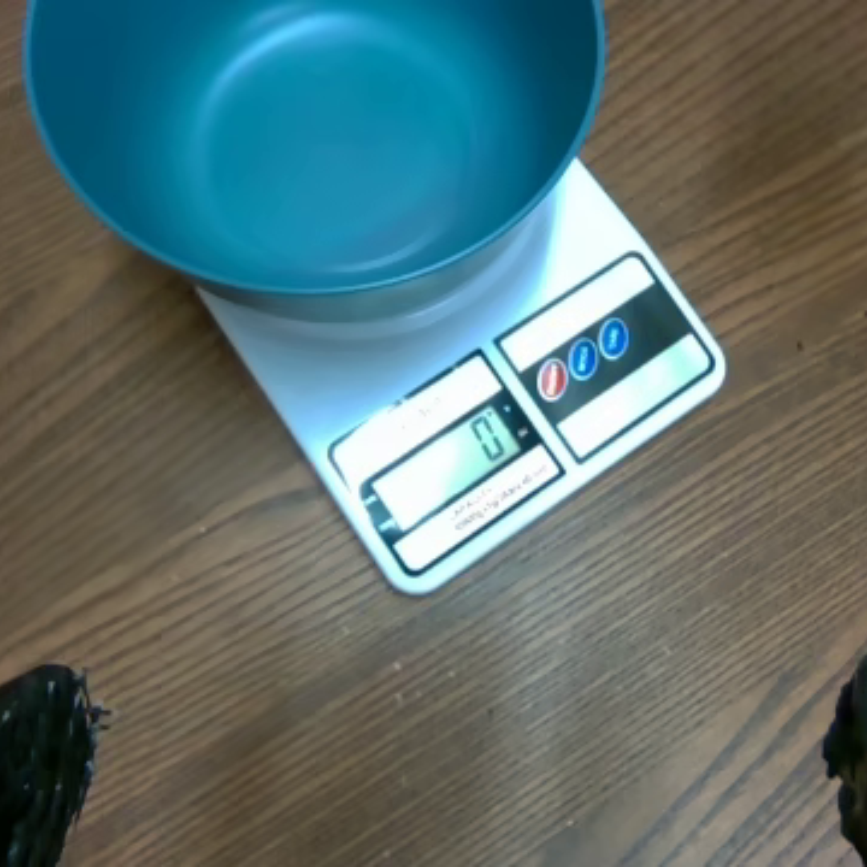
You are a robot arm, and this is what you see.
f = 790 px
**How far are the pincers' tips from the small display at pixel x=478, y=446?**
That's about 19.0 cm.

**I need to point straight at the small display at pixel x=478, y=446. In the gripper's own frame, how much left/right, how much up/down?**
Move the gripper 0.2 cm to the right and 5.6 cm down.

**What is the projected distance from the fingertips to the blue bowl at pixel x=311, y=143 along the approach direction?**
Looks like 23.3 cm.

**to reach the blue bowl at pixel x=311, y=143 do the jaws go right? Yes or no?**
No.

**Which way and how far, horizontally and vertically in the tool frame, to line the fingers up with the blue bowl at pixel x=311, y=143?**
To line the gripper up with the blue bowl at pixel x=311, y=143 in its own frame, it should move 5.9 cm to the left and 4.3 cm up.

